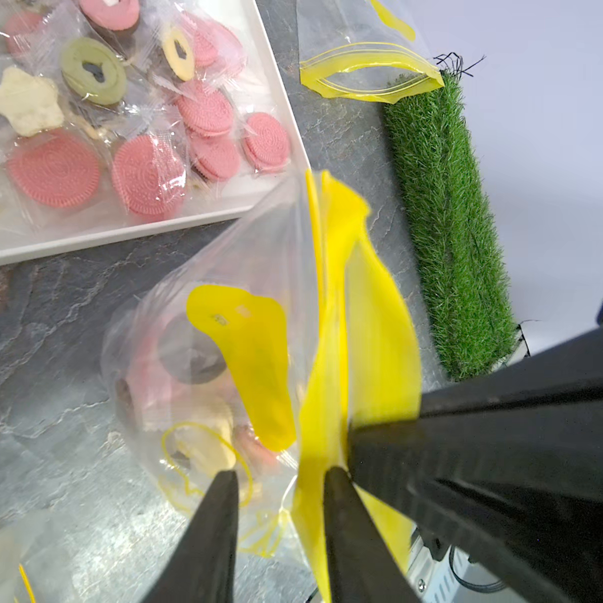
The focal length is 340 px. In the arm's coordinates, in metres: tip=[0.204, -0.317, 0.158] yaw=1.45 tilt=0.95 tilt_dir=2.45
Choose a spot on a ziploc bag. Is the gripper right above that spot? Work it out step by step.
Ziploc bag: pixel (363, 48)
Going straight down, the gripper lands at: (136, 446)
Error right in the picture ~ 0.162 m
Error up in the picture ~ 0.338 m
Picture right, in the arm's axes = (cos(yaw), sin(yaw)) = (cos(1.45), sin(1.45)) = (0.121, 0.993)
Picture up, in the arm's axes = (-sin(yaw), cos(yaw)) = (-0.993, 0.121)
Move = error right * picture right + error up * picture up = 0.162 * (0.121, 0.993) + 0.338 * (-0.993, 0.121) = (-0.316, 0.202) m
Target = tip + move = (0.204, -0.317) + (-0.316, 0.202) = (-0.112, -0.115) m
Distance to move = sqrt((-0.316)**2 + 0.202**2) = 0.375 m
Lined up (within 0.02 m)? 0.375 >= 0.02, so no
